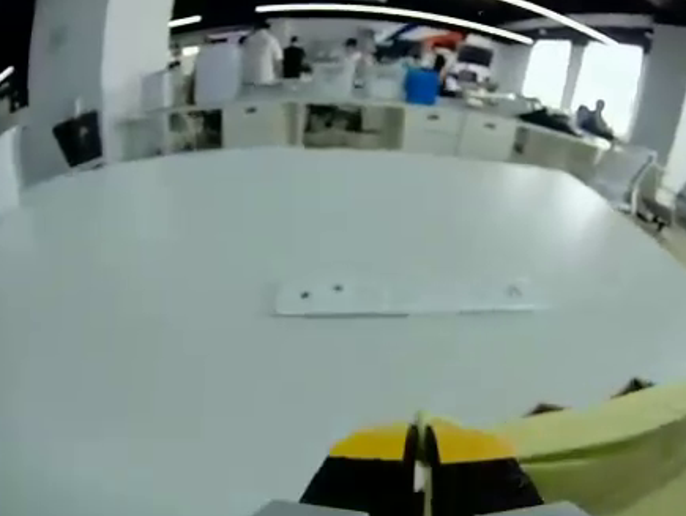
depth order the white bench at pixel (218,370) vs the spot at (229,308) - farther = The spot at (229,308)
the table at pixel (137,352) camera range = 0.258 m
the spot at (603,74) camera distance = 3.731 m
